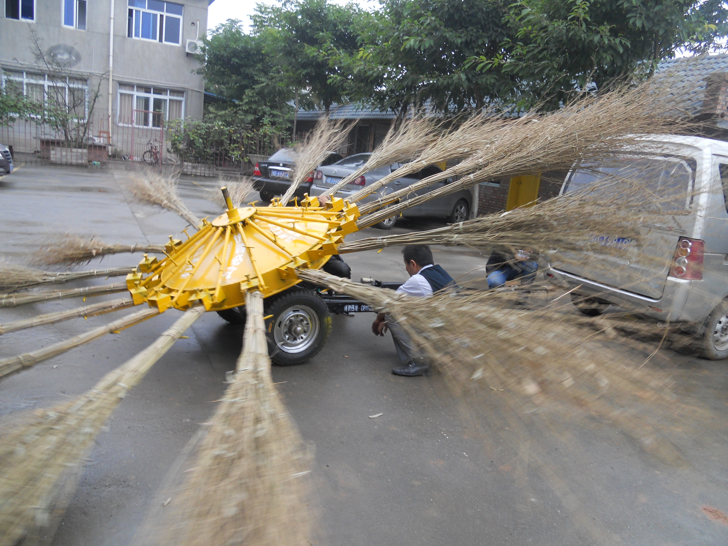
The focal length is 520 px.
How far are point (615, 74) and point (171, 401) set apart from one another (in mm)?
7370

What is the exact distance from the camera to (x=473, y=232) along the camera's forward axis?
369 centimetres

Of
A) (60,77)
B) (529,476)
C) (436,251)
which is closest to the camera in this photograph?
(529,476)

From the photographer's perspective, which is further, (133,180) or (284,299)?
(133,180)

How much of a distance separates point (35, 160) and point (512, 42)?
51.5ft

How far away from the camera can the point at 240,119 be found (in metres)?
19.8

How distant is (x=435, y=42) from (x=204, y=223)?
281 inches

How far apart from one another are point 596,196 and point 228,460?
294 cm

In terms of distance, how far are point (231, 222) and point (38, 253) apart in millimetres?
1871

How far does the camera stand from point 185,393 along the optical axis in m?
3.66

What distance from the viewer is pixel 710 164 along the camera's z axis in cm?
453

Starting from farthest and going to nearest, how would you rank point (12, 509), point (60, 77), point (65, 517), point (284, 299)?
point (60, 77) → point (284, 299) → point (65, 517) → point (12, 509)

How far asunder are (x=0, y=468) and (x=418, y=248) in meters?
3.33

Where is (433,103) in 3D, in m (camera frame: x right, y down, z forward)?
(1.48, -3.62, 11.14)

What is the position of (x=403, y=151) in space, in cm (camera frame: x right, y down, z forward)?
(44, -135, 578)

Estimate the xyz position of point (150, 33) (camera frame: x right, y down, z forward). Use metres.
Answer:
(-8.79, -9.89, 21.46)

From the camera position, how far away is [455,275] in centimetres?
790

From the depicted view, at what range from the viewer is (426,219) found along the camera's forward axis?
12.8 metres

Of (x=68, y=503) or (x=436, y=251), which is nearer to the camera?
(x=68, y=503)

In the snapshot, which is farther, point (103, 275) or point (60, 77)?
point (60, 77)

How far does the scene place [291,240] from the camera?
156 inches

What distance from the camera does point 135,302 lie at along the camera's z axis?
3558 mm

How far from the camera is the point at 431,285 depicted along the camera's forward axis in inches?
169
